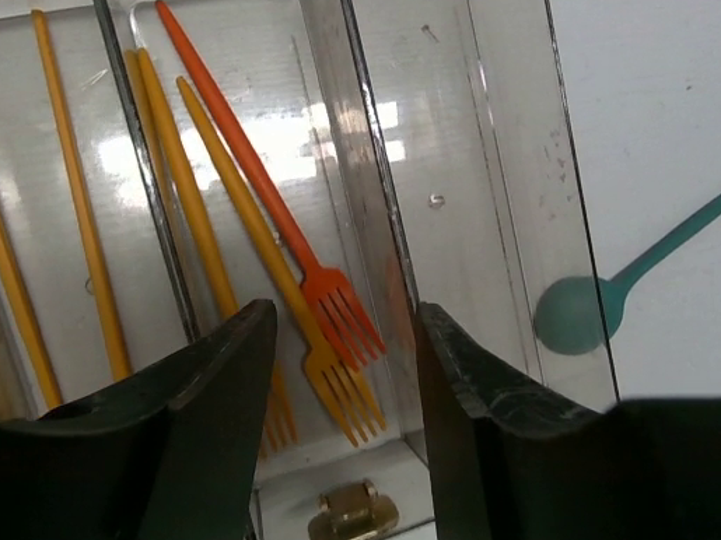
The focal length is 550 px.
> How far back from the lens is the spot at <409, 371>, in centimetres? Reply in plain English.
Its depth is about 24.5 cm.
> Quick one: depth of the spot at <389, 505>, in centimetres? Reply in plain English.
22.6 cm from the camera.
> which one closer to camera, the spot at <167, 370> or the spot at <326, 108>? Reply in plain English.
The spot at <167, 370> is nearer.
